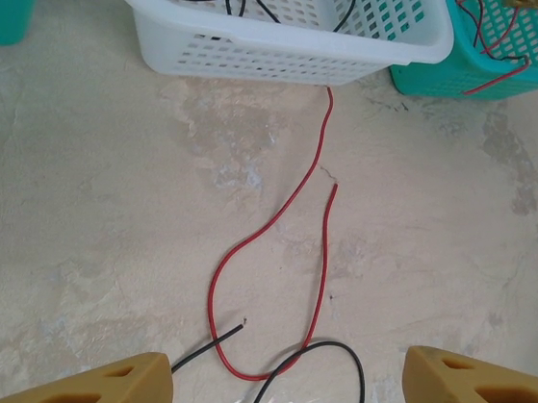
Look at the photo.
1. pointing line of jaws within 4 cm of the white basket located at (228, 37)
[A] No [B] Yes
[A] No
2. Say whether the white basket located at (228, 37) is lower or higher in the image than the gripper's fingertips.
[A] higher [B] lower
[A] higher
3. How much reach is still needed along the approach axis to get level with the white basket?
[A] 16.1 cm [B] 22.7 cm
[A] 16.1 cm
